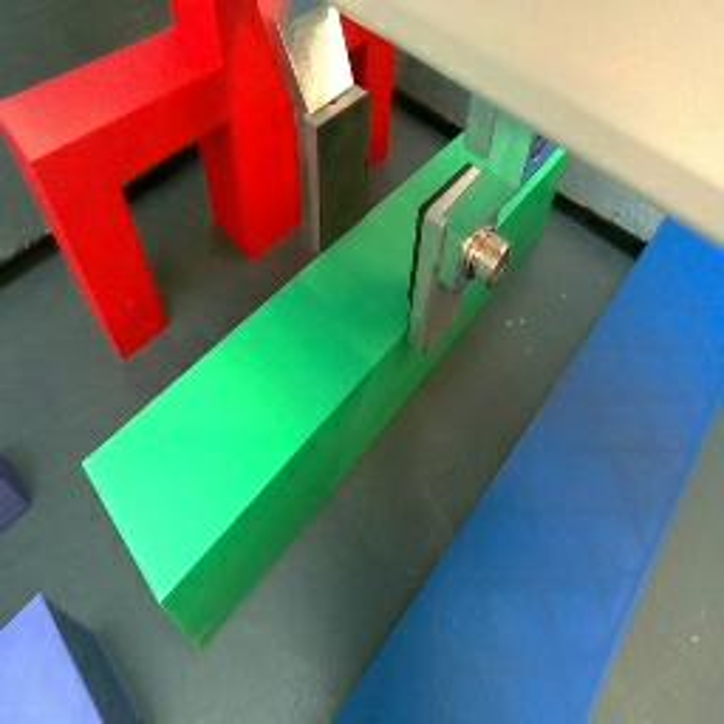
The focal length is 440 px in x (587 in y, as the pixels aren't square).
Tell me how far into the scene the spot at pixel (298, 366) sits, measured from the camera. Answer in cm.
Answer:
The depth is 14.4 centimetres.
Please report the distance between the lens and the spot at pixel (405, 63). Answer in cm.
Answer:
About 28.0 centimetres from the camera.
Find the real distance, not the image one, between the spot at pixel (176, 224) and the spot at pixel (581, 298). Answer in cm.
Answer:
~19.0 centimetres
